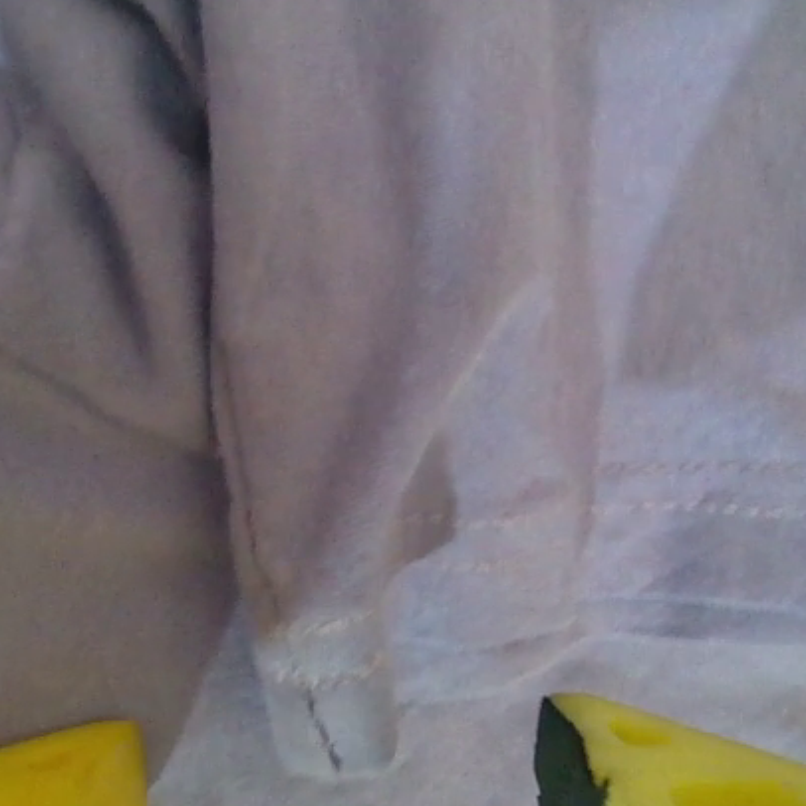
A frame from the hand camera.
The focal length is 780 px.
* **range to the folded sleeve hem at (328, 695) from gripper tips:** 0.2 in.
